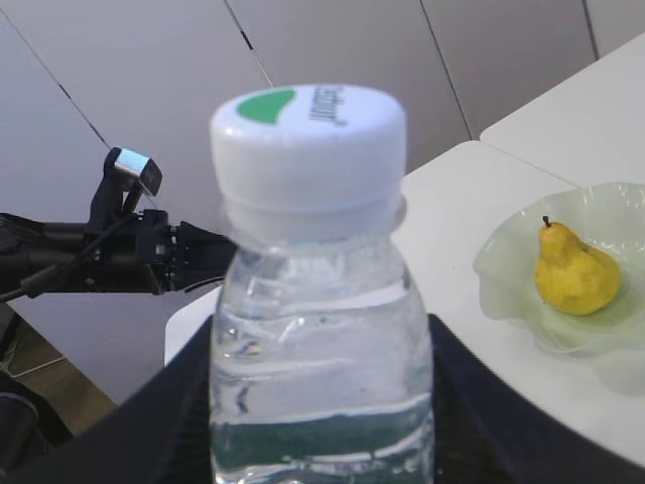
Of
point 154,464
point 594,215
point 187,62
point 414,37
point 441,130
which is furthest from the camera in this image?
point 441,130

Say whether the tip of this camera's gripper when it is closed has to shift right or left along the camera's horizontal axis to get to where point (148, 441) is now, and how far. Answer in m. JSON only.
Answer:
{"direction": "left", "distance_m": 0.023}

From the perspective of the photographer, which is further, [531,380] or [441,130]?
[441,130]

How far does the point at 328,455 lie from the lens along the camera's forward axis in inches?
3.18

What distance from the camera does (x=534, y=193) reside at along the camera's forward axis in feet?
2.190

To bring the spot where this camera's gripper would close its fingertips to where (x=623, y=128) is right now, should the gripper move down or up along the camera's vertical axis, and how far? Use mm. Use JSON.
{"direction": "up", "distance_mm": 156}

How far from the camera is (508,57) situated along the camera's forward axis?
1299 mm

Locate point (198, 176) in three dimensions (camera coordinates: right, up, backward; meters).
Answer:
(-0.303, 0.110, -1.186)

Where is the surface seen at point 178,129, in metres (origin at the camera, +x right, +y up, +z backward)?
(-0.333, 0.213, -1.134)

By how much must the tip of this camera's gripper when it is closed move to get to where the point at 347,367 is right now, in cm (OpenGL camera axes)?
(0.5, 0.1, 3.9)

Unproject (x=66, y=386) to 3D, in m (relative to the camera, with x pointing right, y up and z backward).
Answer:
(-1.106, -0.700, -2.133)

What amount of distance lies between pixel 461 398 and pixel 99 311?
1319 millimetres

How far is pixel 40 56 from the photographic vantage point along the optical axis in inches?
39.46

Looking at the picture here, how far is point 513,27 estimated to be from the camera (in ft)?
4.156

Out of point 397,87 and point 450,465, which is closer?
point 450,465

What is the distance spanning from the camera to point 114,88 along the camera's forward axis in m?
1.064

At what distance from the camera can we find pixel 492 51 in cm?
128.0

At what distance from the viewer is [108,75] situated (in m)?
1.050

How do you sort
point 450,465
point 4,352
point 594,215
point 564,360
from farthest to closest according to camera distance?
1. point 4,352
2. point 594,215
3. point 564,360
4. point 450,465

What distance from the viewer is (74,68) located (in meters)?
1.026

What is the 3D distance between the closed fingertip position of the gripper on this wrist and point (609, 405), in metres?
0.380

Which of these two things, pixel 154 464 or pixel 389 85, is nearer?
pixel 154 464

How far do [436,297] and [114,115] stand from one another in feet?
2.745

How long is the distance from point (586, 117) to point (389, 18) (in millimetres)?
574

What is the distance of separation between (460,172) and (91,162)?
2.638 feet

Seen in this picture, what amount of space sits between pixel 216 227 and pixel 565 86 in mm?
827

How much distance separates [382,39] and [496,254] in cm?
79.5
